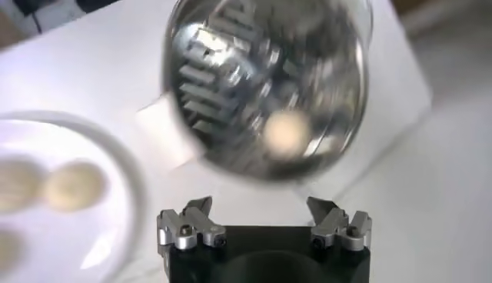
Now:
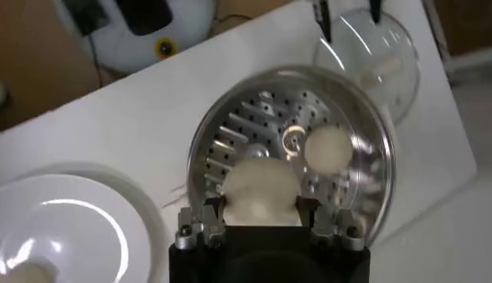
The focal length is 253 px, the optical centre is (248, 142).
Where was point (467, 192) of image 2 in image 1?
[436, 60]
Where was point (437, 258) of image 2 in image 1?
[429, 111]
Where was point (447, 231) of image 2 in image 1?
[430, 92]
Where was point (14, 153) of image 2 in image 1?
out of view
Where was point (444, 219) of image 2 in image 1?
[424, 86]
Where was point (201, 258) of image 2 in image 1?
on the gripper
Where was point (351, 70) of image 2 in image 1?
out of view
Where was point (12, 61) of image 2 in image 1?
out of view
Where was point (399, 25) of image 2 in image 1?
out of view
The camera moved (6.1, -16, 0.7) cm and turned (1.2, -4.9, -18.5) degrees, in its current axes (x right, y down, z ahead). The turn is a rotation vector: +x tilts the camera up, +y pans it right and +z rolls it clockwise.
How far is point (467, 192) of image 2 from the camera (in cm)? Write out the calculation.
Same point in image 1: (436, 60)
Lens distortion: small
Without the rotation = (436, 60) rotated by (-1.2, 4.9, 18.5) degrees = (488, 132)
Disparity in y = 132 - 192 = -60 px
Pixels from centre = 132 - 142 = -10 px
Depth = (focal length · move down - pixels from centre · move ahead) / disparity = (253 · (-16) - (-10) · 0.7) / (-60) = (-4048 - (-7)) / (-60) = -4041 / (-60) = 67.3 cm
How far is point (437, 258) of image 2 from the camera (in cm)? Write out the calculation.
Same point in image 1: (429, 111)
Lens distortion: small
Without the rotation = (429, 111) rotated by (-1.2, 4.9, 18.5) degrees = (463, 181)
Disparity in y = 181 - 258 = -77 px
Pixels from centre = 181 - 142 = 39 px
Depth = (focal length · move down - pixels from centre · move ahead) / disparity = (253 · (-16) - 39 · 0.7) / (-77) = (-4048 - 27.3) / (-77) = -4075.3 / (-77) = 52.9 cm
